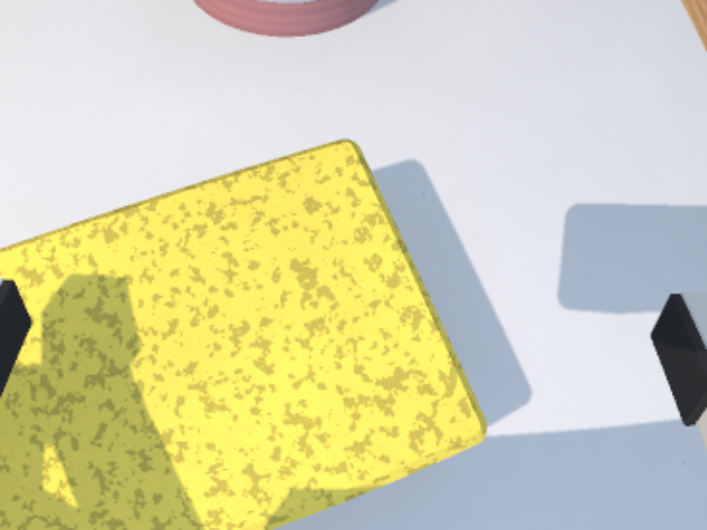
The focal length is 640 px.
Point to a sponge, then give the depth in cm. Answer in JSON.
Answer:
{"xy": [198, 377], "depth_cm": 11.0}

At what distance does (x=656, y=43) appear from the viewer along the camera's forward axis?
0.649ft

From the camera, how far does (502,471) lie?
14.2cm

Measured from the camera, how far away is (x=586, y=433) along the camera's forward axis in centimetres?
14.7

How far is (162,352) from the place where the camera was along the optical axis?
0.364ft

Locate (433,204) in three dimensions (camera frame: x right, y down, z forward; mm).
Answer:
(21, -16, 164)

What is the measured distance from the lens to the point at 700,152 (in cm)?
18.3

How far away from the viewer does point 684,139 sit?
0.18m

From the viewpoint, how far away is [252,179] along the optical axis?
4.93 inches

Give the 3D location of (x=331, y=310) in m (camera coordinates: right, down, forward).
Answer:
(-0.004, 0.008, 0.118)

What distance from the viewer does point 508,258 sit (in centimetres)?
16.1
